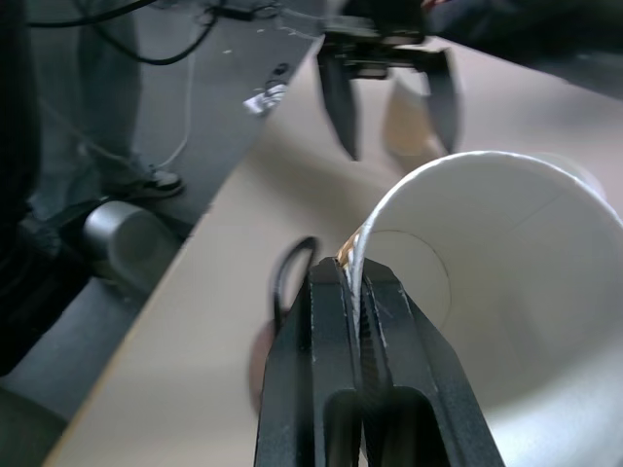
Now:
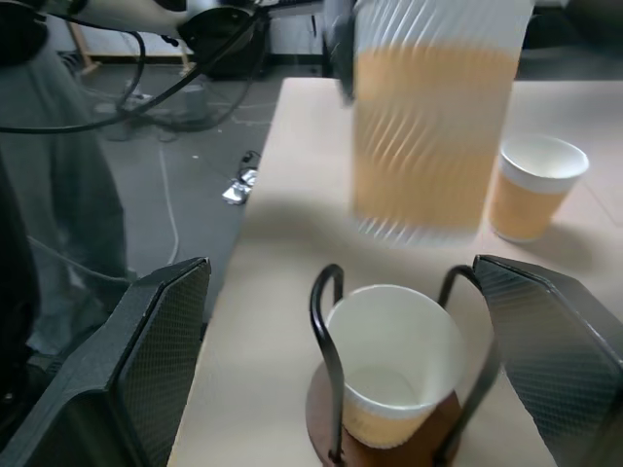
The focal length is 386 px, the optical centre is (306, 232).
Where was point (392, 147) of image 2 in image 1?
moved
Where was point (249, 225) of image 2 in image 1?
[257, 158]
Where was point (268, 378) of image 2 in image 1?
[232, 312]
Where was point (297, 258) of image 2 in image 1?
[293, 206]
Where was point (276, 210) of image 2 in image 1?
[288, 151]
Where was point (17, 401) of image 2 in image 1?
[2, 257]
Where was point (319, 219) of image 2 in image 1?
[326, 173]
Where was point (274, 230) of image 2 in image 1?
[280, 171]
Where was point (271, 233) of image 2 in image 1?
[275, 174]
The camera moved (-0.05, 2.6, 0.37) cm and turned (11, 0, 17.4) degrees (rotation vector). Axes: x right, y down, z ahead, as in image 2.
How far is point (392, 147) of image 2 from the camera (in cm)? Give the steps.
In image 1: it moved, so can't triangulate
Estimated depth ≈ 15.2 cm
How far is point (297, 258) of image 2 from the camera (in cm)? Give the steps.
In image 1: (293, 206)
Lens distortion: small
With the camera's turn undone = (293, 206) rotated by (-11, 0, -17.4) degrees = (297, 284)
Shift in y = 284 - 258 = 26 px
Pixels from centre = 284 - 232 = 52 px
Depth = (focal length · move down - pixels from centre · move ahead) / shift = (386 · 2.6 - 52 · 0.37) / 26 = (1003.6 - 19.24) / 26 = 984.36 / 26 = 37.9 cm
